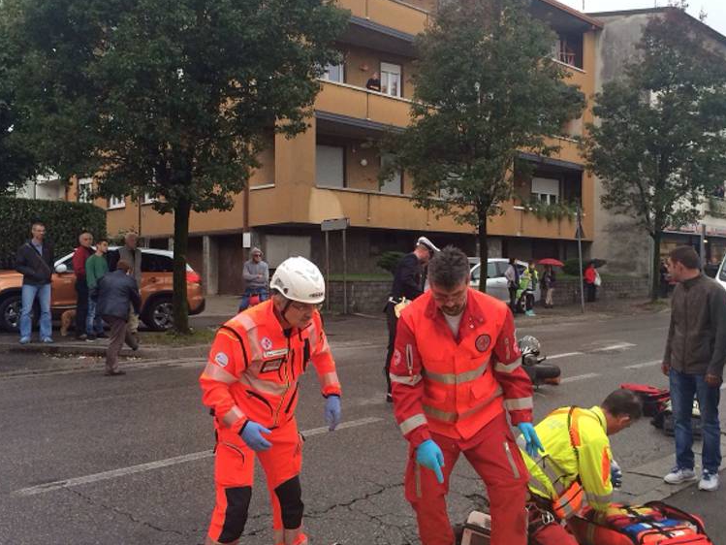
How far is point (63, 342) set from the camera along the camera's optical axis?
13.4m

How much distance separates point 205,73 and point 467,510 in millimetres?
11057

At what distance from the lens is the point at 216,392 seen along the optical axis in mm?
3427

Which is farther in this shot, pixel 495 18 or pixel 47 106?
pixel 495 18

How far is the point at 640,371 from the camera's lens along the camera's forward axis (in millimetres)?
10960

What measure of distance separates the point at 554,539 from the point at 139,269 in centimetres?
1231

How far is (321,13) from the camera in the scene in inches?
566

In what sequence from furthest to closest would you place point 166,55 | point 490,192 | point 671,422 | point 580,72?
point 580,72, point 490,192, point 166,55, point 671,422

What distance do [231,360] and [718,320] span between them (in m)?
3.70

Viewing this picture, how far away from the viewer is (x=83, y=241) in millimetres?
13993

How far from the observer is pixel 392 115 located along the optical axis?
25.3 meters

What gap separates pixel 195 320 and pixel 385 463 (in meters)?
13.0

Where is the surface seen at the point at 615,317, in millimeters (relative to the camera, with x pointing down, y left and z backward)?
(1431, -8030, -23149)

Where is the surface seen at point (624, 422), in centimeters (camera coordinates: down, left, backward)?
(86, -150, -419)

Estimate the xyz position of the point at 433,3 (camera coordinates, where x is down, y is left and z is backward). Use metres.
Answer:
(-10.08, -2.66, -27.79)

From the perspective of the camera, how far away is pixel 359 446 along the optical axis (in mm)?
6711

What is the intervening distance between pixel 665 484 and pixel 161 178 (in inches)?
452

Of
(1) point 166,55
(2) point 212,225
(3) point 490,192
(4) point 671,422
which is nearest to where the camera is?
(4) point 671,422

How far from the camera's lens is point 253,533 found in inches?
184

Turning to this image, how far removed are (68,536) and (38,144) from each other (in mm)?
10966

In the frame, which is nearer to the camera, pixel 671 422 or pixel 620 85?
pixel 671 422

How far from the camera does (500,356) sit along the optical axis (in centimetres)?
357

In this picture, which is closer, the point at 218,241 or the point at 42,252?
the point at 42,252
